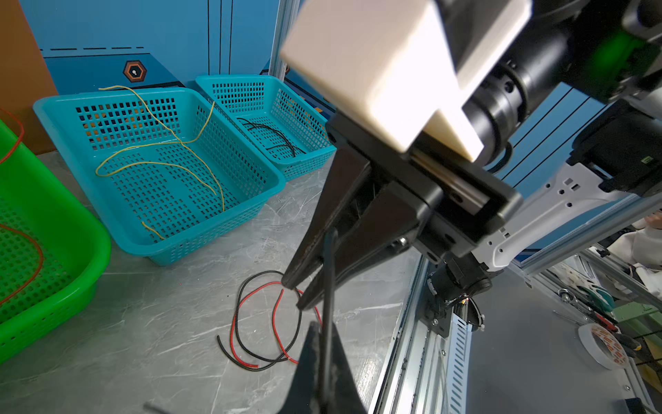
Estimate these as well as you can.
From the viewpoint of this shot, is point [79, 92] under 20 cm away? no
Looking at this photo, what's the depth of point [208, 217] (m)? about 0.454 m
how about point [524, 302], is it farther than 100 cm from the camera no
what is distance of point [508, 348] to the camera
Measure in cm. about 49.6 cm
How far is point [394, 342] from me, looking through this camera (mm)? about 424 mm
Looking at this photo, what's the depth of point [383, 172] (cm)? about 12.3 cm
